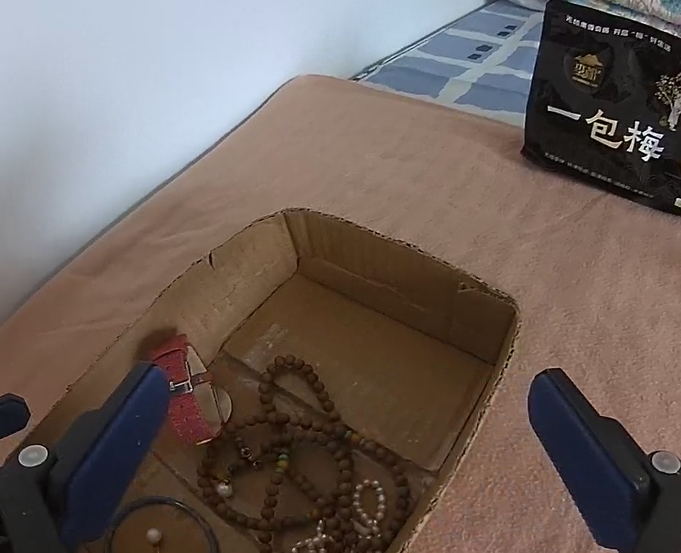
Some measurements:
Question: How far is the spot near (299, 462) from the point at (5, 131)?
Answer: 0.344 m

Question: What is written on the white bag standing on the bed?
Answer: The bag is black, not white, and its large characters read 一包梅.

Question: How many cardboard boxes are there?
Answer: One box

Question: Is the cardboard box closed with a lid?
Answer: No, the box is open at the top.

